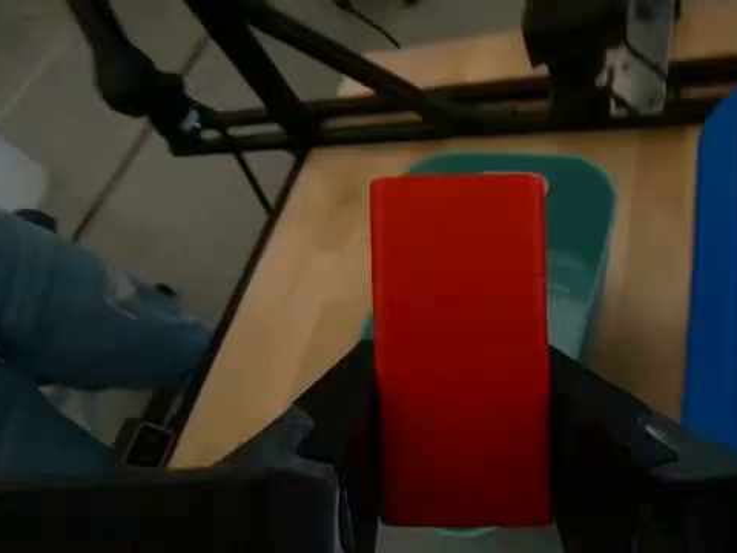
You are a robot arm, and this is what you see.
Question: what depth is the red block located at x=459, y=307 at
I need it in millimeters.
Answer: about 86 mm

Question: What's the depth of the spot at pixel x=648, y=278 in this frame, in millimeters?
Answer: about 412 mm

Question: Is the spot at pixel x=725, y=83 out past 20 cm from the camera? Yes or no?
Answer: yes

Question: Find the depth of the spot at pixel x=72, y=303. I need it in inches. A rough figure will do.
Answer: about 24 in

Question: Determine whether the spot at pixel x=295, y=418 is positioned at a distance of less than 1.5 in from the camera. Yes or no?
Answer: no

